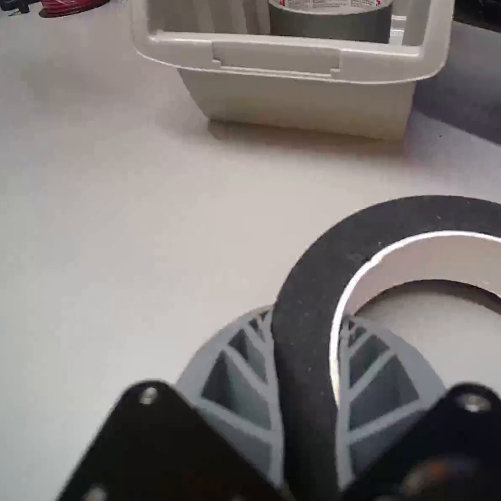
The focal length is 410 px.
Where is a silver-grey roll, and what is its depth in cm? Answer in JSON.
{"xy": [326, 14], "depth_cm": 25.1}
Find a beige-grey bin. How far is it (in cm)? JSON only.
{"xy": [283, 61], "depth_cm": 18.4}
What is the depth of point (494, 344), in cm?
13.4
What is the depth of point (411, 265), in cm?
13.2
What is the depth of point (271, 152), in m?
0.227
